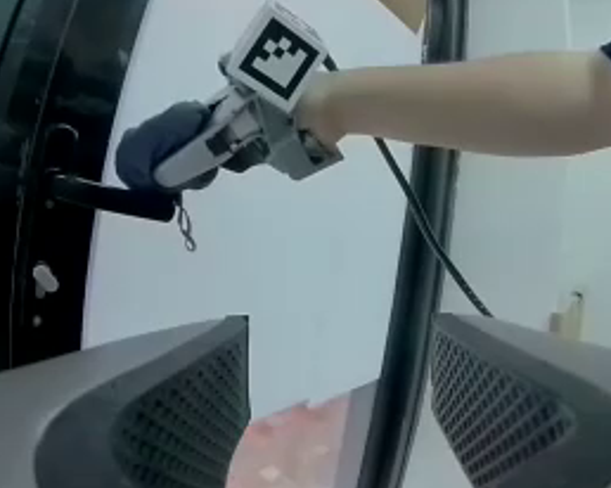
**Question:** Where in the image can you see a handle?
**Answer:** (98, 193)

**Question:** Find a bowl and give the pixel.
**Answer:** No bowl in view, so I can't say.

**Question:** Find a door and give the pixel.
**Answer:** (342, 420)

